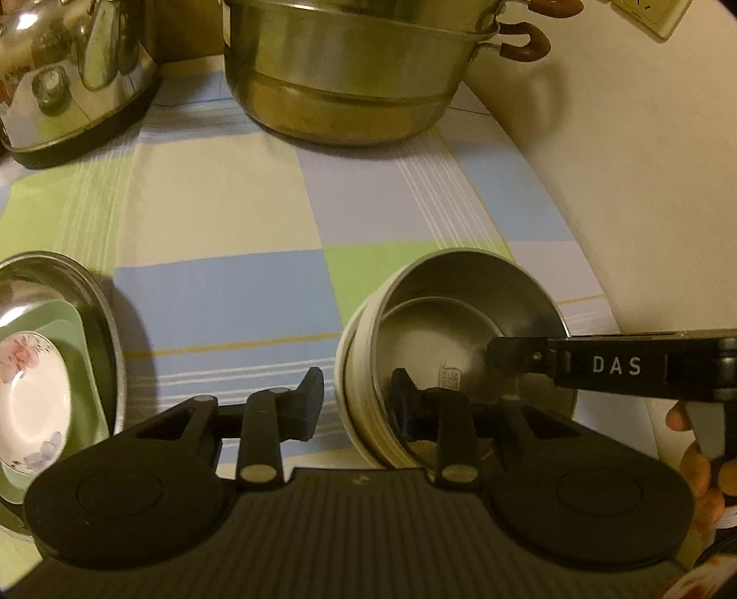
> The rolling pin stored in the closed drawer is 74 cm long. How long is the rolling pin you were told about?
The rolling pin is 74 cm long.
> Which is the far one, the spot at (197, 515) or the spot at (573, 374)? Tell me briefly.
The spot at (573, 374), I'd say.
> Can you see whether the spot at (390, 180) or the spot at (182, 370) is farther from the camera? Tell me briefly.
Looks like the spot at (390, 180).
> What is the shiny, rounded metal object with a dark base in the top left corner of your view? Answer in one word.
Kettle
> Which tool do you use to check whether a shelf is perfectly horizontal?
A spirit level
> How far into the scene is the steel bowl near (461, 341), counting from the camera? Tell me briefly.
The depth is 0.195 metres.
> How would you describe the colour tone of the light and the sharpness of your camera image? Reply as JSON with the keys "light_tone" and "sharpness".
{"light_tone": "warm, yellowish", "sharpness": "mostly clear, slightly soft"}
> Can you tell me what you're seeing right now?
A black gripper is at a tilted metal-lined bowl on a checked, pastel-coloured surface, with other shiny kitchenware around it and a hand at the right edge.
